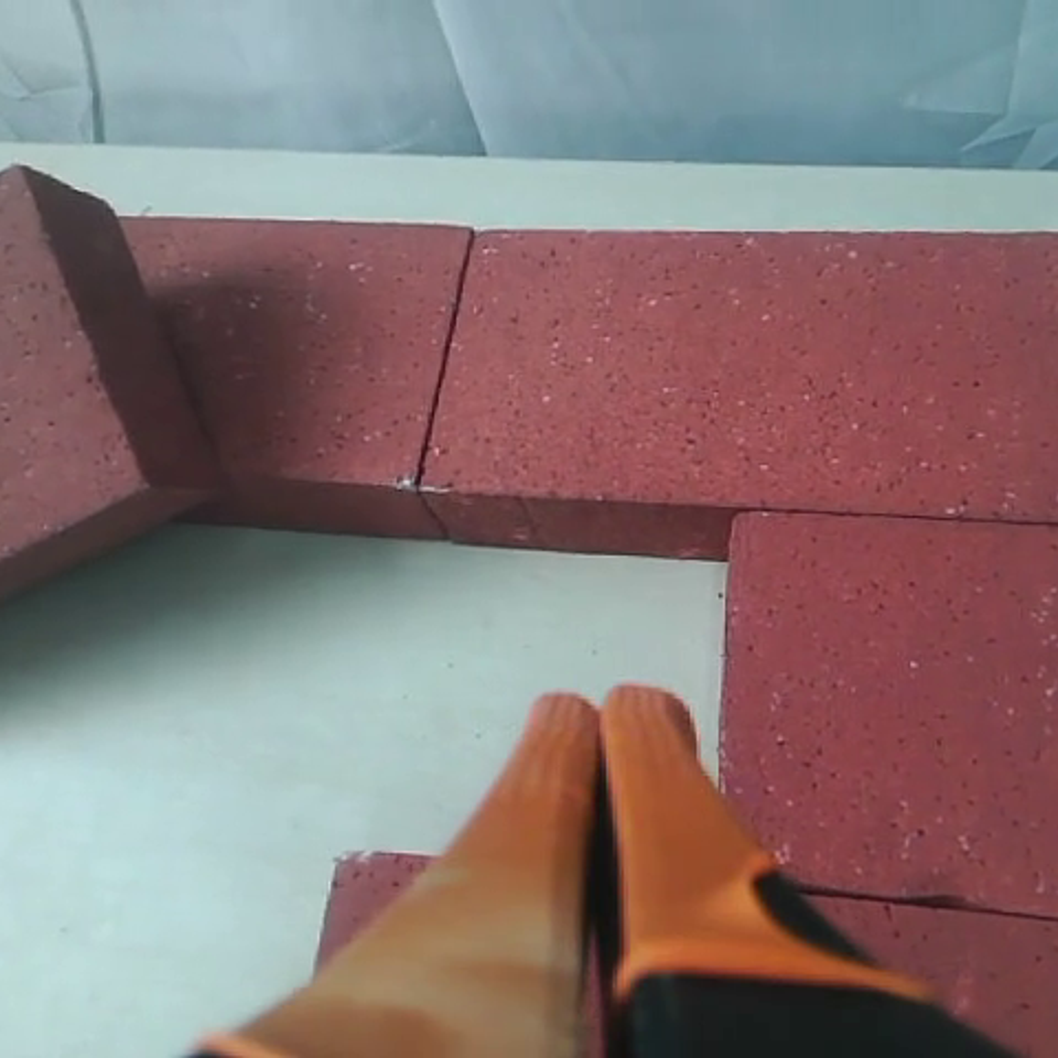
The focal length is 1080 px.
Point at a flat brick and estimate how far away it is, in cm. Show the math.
Pixel: (1010, 715)
Edges: (1014, 911), (1035, 528)
Size in pixels = √((1035 - 1014)² + (911 - 528)²) = 384 px
Real size ≈ 11.5 cm
Distance = focal length × real size / size in pixels = 1080 × 11.5 / 384 = 32.3 cm
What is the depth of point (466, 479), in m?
0.383
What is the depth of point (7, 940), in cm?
38.1
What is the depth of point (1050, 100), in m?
0.453
